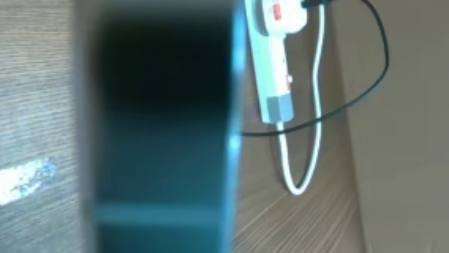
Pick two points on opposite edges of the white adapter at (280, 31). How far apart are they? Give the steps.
Real span ≈ 5.4 cm
Edges: (250, 36), (299, 29)
Span in pixels = √((299 − 250)² + (36 − 29)²) = 49 px
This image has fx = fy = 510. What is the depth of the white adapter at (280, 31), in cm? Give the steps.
Distance from the camera = focal length × real span ÷ span in pixels = 510 × 5.4 ÷ 49 = 56.2 cm
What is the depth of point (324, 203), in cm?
75.8
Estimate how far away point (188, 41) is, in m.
0.044
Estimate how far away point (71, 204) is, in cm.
31.8
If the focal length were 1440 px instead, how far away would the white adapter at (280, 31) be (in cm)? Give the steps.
Distance from the camera = focal length × real span ÷ span in pixels = 1440 × 5.4 ÷ 49 = 158.7 cm
